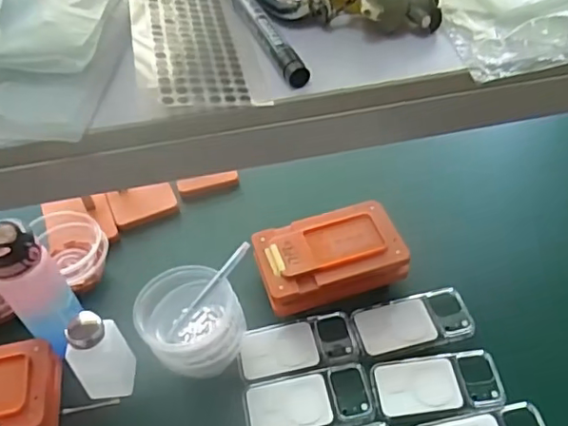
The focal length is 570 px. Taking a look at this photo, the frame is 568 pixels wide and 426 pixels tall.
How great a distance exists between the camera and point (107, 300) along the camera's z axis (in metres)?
0.890

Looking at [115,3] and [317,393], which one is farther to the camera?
[317,393]

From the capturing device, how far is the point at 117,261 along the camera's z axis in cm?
89.6

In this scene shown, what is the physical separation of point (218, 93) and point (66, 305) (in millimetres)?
473

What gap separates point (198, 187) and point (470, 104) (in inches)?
20.66

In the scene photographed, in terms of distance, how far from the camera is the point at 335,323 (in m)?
0.742

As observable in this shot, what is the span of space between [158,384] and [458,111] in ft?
1.620

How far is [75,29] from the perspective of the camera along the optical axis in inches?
12.76

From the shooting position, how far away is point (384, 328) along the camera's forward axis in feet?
2.403

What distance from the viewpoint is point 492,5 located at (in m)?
0.366

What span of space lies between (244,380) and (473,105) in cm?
43.1

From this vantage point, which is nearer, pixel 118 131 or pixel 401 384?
pixel 118 131

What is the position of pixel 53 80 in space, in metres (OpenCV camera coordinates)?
(-0.129, -0.074, 0.325)

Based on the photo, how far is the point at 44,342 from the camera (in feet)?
2.296

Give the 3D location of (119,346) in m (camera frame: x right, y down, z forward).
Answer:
(-0.192, 0.156, 0.666)

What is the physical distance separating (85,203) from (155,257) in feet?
0.463

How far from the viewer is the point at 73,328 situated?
0.638 m

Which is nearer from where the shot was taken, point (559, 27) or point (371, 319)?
point (559, 27)

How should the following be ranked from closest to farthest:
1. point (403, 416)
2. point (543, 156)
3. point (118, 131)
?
1. point (118, 131)
2. point (403, 416)
3. point (543, 156)

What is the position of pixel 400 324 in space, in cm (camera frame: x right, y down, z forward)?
(15.1, 14.6, 73.5)

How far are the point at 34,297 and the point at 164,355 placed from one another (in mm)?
169

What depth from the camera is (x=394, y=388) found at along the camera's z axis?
2.237 feet

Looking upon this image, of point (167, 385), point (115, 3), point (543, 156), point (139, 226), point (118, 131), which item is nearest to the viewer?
point (118, 131)
